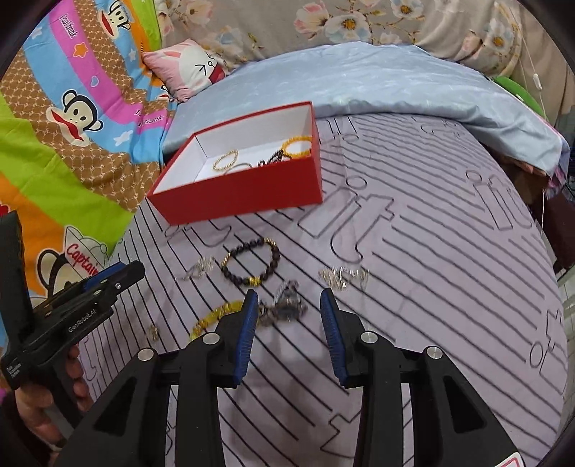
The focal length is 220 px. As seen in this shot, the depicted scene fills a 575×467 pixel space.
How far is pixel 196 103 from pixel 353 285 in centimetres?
79.1

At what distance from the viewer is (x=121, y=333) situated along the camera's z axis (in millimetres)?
215

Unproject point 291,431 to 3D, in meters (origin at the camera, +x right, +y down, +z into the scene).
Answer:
(0.002, 0.147, 0.126)

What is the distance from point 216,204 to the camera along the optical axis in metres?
0.261

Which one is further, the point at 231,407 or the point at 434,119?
the point at 434,119

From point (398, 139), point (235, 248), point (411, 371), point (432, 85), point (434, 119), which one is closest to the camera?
point (411, 371)

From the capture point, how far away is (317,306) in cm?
18.7

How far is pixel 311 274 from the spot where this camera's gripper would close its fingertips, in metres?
0.080

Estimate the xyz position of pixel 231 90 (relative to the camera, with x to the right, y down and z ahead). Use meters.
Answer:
(-0.188, -0.504, 0.601)

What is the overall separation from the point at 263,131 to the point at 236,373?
376 mm

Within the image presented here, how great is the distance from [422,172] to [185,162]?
0.370 meters

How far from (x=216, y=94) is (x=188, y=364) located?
82.9 cm

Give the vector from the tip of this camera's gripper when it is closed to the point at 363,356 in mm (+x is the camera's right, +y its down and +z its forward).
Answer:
(26, 6, -58)

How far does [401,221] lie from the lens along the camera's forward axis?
21.1 cm

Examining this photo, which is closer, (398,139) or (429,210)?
(429,210)

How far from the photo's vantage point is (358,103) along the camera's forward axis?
35.0 cm

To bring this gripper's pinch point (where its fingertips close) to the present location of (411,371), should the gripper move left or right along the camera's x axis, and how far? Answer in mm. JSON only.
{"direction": "right", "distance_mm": 44}

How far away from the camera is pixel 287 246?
0.230 metres

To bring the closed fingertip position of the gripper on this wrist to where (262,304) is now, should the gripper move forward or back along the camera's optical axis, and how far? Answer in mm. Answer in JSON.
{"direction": "forward", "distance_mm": 64}

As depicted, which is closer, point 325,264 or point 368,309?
point 368,309

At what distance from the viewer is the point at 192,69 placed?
2.296 feet

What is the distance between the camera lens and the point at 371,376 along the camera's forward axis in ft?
0.194

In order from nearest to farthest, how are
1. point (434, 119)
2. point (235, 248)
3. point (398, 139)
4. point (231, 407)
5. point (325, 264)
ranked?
1. point (231, 407)
2. point (325, 264)
3. point (235, 248)
4. point (398, 139)
5. point (434, 119)

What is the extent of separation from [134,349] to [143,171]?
1.454ft

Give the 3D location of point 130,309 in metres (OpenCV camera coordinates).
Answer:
(-0.210, 0.091, 0.233)

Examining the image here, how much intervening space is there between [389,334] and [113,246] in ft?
1.537

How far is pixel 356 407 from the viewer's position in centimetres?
12.8
